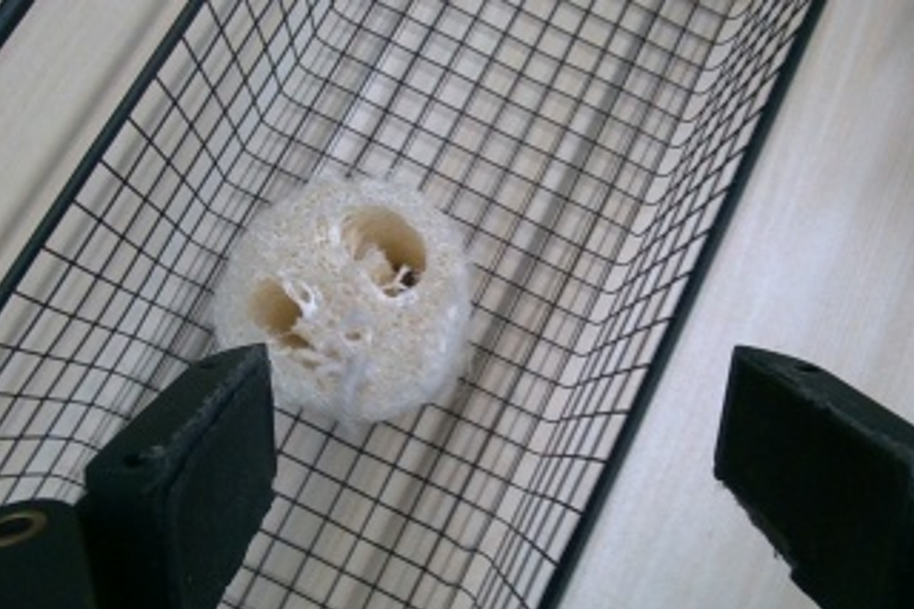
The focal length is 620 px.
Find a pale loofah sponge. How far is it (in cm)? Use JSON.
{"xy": [344, 284], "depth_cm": 14.5}
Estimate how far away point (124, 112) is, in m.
0.15
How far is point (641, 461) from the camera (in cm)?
22.5
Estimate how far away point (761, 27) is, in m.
0.25
